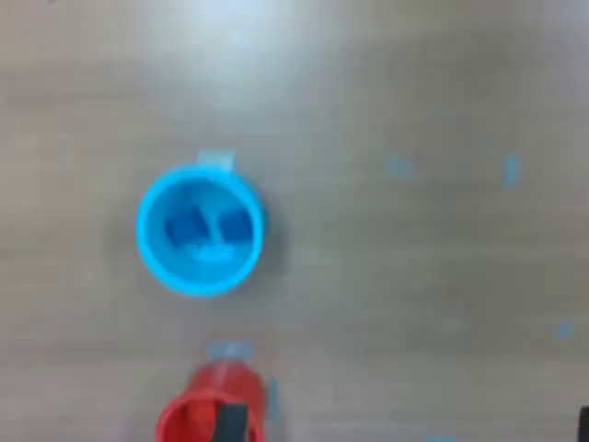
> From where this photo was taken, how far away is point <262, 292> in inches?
20.5
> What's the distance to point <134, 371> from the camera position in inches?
21.6
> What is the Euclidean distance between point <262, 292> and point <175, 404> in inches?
4.8
